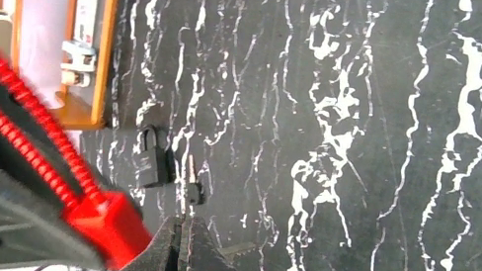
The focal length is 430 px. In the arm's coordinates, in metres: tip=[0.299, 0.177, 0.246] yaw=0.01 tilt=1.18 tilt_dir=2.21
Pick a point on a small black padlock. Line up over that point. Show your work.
Small black padlock: pixel (151, 158)
Going straight down, the gripper lands at: (475, 193)
Gap right in the picture ≈ -0.393 m
Gap up in the picture ≈ 0.025 m
Picture right, in the arm's axes = (cos(yaw), sin(yaw)) = (cos(0.01), sin(0.01)) = (1.000, 0.010)
Picture up, in the arm's axes = (-sin(yaw), cos(yaw)) = (-0.010, 1.000)
Move = gap right · picture right + gap up · picture up = -0.393 · (1.000, 0.010) + 0.025 · (-0.010, 1.000) = (-0.393, 0.021) m
New position = tip + move = (0.299, 0.177) + (-0.393, 0.021) = (-0.094, 0.198) m
Length of the move = √((-0.393)² + 0.021²) = 0.394 m
Lined up already (within 0.02 m)? 0.394 ≥ 0.02, so no
